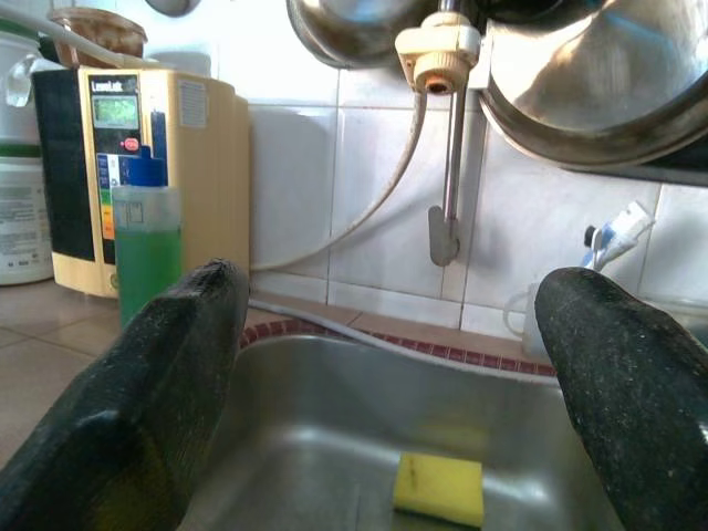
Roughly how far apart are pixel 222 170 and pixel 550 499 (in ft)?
1.72

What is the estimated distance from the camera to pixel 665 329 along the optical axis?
70mm

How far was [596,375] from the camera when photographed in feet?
0.25

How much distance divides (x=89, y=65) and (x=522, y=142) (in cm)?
51.2

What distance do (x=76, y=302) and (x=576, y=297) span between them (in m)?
0.65

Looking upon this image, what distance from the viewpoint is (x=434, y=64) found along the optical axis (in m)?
0.34

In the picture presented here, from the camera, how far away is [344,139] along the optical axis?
59.4cm

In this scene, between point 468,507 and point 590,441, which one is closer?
point 590,441

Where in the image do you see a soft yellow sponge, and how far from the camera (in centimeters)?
(439, 489), 48.1 centimeters

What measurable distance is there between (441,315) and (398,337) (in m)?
0.08

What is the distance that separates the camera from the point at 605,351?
0.07 m

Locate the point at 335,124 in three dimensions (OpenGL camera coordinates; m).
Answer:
(-0.026, 0.181, -0.595)

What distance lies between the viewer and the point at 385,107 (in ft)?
1.86

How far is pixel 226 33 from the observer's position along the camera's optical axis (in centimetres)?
62.4

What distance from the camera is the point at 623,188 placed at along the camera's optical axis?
0.49m

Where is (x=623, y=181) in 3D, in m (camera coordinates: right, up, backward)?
(0.298, 0.086, -0.491)

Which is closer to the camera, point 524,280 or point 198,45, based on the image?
point 524,280

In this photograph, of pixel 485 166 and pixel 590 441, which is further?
pixel 485 166
